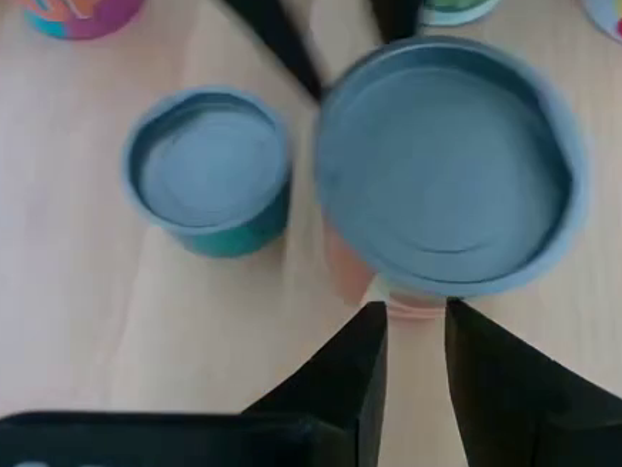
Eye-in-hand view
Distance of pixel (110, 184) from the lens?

222 mm

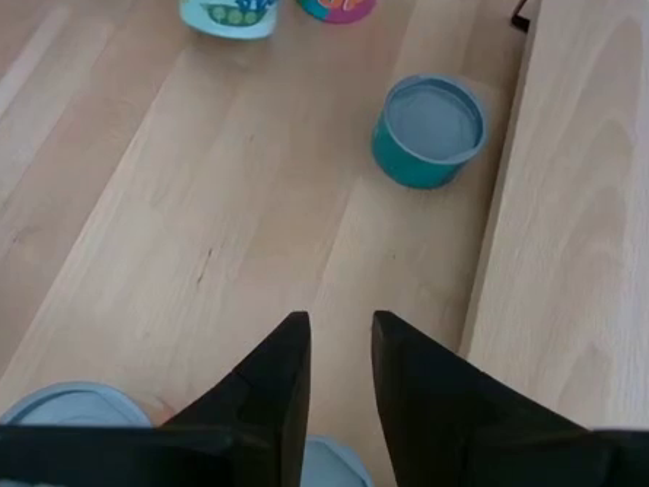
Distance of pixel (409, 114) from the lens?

294 mm

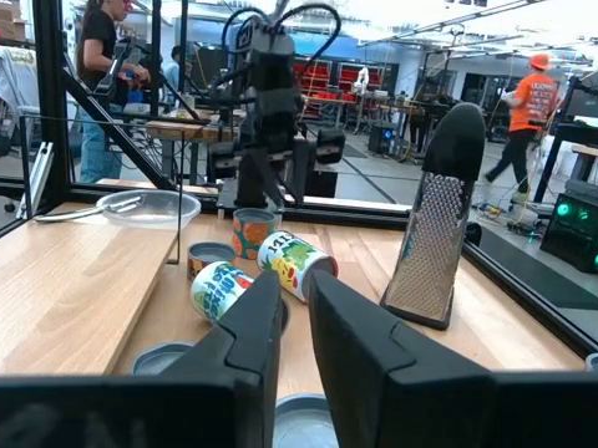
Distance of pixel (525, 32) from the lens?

4586 mm

